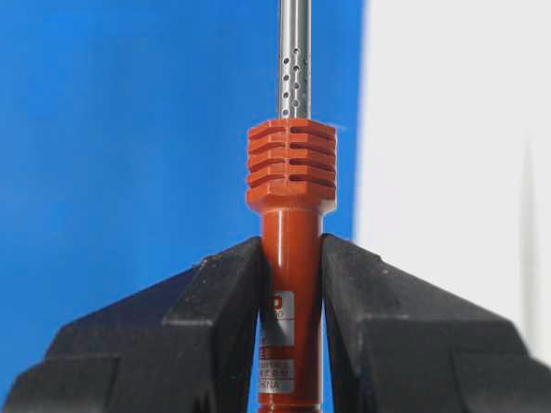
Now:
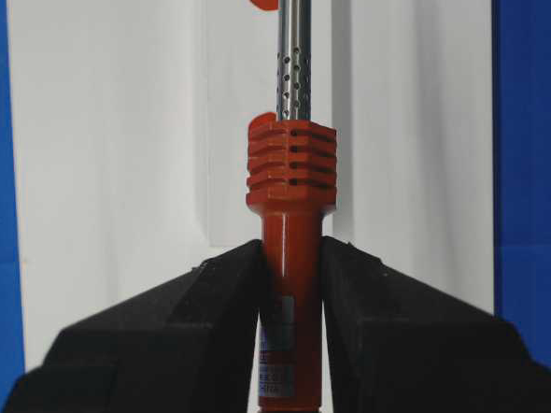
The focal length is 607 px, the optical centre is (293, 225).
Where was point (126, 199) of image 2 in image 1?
hidden
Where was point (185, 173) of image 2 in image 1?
hidden
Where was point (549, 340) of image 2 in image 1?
out of view
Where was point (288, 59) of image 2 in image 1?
moved
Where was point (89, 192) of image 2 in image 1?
hidden
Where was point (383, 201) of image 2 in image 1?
out of view
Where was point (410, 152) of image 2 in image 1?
out of view
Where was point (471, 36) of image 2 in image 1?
out of view
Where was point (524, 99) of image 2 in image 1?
out of view
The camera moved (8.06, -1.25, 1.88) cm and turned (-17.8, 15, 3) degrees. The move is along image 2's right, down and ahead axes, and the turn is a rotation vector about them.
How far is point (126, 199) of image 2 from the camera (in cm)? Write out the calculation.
In image 1: hidden, so can't triangulate
Estimated depth ≈ 28.3 cm
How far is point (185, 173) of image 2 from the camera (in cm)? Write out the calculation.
In image 1: hidden, so can't triangulate
Estimated depth ≈ 28.5 cm
